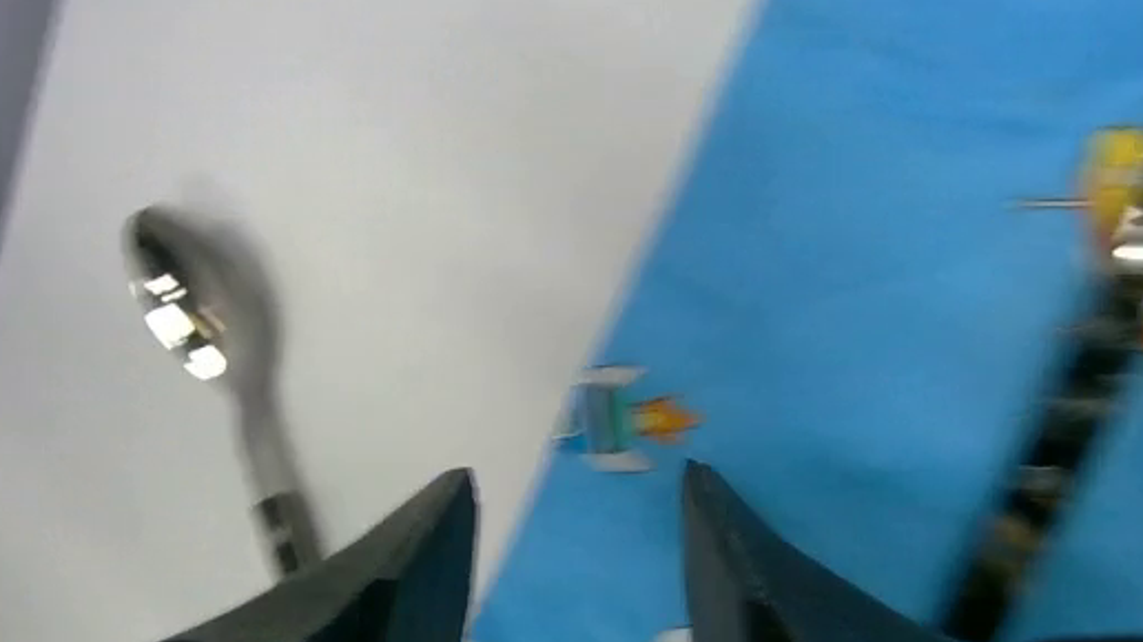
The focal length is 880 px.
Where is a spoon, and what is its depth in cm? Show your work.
Location: (198, 288)
Edges: (159, 207), (318, 525)
Size in the image = sqrt((318 - 159)^2 + (525 - 207)^2) = 356 px
True size: about 11.4 cm
Distance = focal length * true size / size in the image = 880 * 11.4 / 356 = 28.2 cm
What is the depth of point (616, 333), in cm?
21.9
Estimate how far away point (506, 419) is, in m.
0.237
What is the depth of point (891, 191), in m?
0.185
